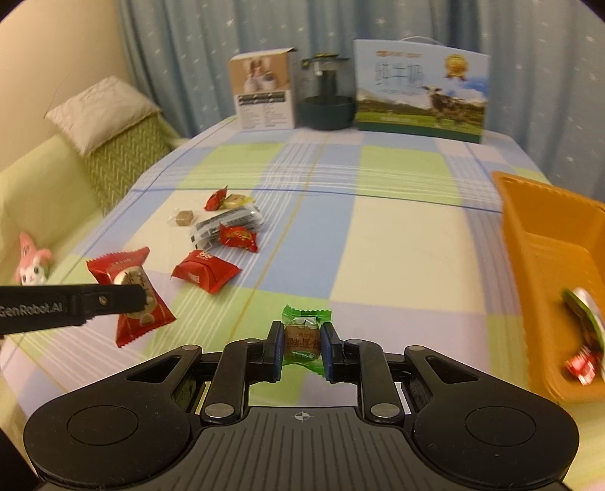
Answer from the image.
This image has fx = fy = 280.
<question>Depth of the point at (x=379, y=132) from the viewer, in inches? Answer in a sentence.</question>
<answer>The z-distance from the camera to the point at (x=379, y=132) is 20.9 in.</answer>
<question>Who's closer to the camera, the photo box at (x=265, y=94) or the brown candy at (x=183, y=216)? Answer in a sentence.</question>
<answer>For the photo box at (x=265, y=94) versus the brown candy at (x=183, y=216), closer to the camera is the brown candy.</answer>
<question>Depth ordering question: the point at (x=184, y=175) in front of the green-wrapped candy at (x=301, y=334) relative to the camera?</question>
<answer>Nope</answer>
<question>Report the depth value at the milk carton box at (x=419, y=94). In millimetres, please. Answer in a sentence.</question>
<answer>The distance from the camera to the milk carton box at (x=419, y=94) is 456 mm.</answer>
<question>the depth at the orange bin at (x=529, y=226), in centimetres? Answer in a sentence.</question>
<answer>Seen from the camera, the orange bin at (x=529, y=226) lies at a depth of 27.1 cm.</answer>
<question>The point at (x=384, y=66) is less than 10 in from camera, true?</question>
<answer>Nope</answer>
